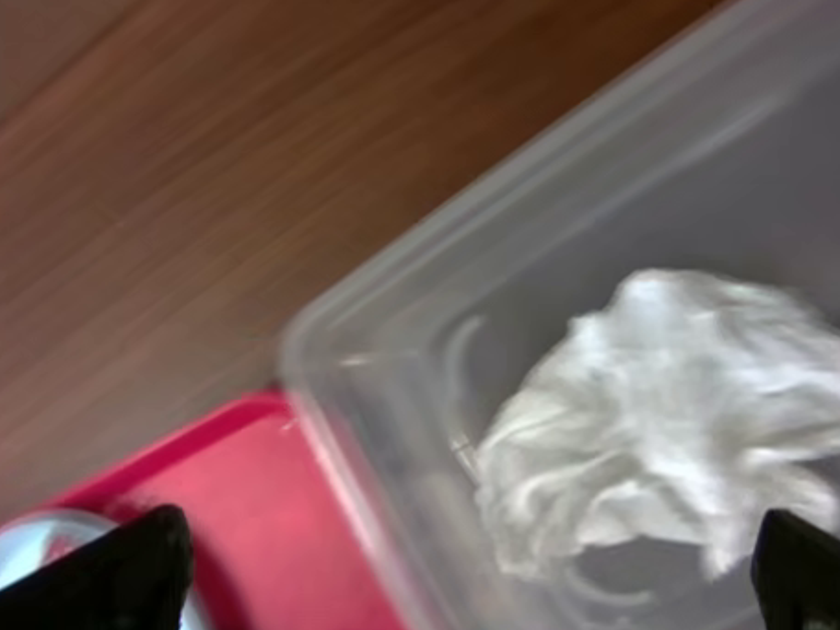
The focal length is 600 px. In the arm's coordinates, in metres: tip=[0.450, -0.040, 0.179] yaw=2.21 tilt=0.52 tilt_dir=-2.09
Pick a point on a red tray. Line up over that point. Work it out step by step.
Red tray: at (290, 594)
Going straight down, the gripper lands at: (559, 419)
Gap right in the picture ~ -0.139 m
Gap up in the picture ~ -0.097 m
Picture right, in the arm's axes = (cos(yaw), sin(yaw)) = (cos(2.21), sin(2.21)) = (-0.597, 0.803)
Picture up, in the arm's axes = (-sin(yaw), cos(yaw)) = (-0.803, -0.597)
Move = gap right * picture right + gap up * picture up = -0.139 * (-0.597, 0.803) + (-0.097) * (-0.803, -0.597) = (0.161, -0.054) m
Goal = tip + move = (0.450, -0.040) + (0.161, -0.054) = (0.611, -0.094) m
Distance to move = sqrt(0.161**2 + (-0.054)**2) = 0.170 m
Lined up already (within 0.02 m)? 0.170 >= 0.02, so no
